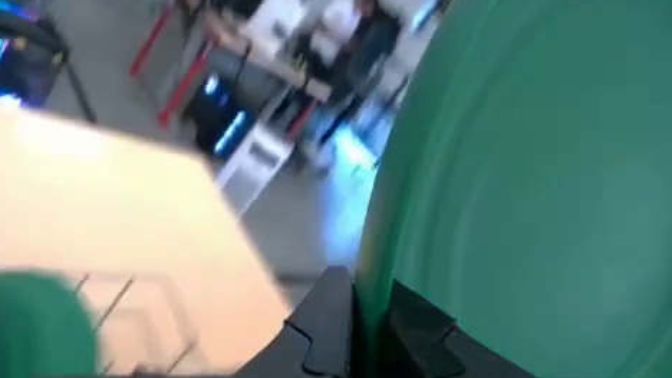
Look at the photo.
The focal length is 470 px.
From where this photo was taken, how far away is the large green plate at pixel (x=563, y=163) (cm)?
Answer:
13.9
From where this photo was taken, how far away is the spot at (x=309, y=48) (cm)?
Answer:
397.3
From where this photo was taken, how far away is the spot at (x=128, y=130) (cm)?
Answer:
277.8
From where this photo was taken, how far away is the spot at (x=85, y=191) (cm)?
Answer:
95.3
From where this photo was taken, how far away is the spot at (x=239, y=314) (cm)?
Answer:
98.6
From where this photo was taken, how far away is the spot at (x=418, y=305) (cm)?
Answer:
8.3
